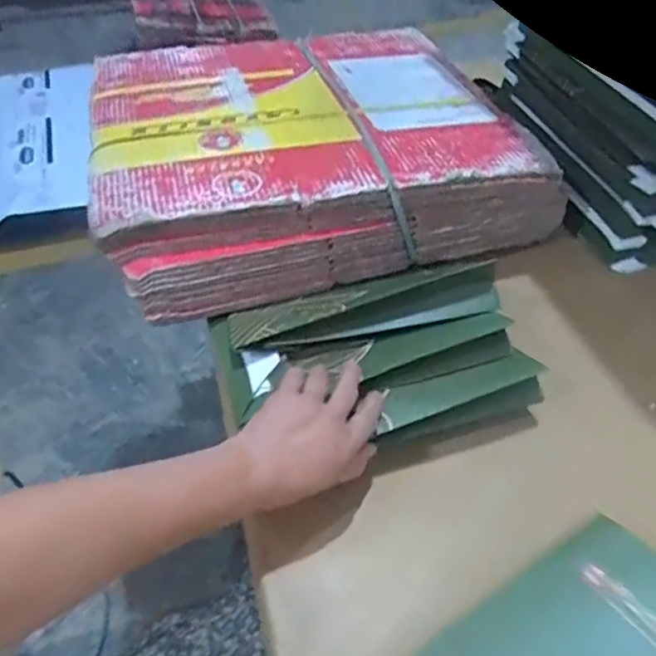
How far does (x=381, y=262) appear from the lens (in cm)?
66.8

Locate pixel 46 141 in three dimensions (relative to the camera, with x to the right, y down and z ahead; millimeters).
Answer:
(-940, -622, 2010)

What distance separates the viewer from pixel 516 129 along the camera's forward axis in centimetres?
70.0

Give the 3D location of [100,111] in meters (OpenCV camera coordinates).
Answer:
(-0.279, -0.265, 0.738)

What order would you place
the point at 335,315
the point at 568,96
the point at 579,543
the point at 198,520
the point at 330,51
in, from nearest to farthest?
1. the point at 198,520
2. the point at 579,543
3. the point at 335,315
4. the point at 568,96
5. the point at 330,51

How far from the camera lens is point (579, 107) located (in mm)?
693

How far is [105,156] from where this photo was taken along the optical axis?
2.177ft

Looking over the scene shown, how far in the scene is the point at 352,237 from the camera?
24.85 inches

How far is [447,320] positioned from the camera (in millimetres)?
584

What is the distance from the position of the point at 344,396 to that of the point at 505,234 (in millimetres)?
328

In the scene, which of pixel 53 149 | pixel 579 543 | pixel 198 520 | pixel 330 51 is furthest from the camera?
pixel 53 149

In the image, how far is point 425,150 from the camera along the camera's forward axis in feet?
2.181

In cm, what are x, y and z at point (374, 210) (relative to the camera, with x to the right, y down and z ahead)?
(4.8, -12.1, 62.1)

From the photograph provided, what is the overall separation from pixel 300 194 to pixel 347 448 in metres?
0.272

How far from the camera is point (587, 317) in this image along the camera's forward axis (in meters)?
0.660

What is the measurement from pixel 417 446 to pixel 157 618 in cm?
80.6

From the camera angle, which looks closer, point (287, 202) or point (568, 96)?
point (287, 202)

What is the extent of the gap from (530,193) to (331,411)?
35.3cm

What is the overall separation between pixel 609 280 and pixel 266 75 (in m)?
0.502

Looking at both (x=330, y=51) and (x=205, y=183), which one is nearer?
(x=205, y=183)

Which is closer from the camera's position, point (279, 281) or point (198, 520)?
point (198, 520)

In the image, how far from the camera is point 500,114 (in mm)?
729

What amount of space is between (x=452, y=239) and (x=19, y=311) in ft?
4.599
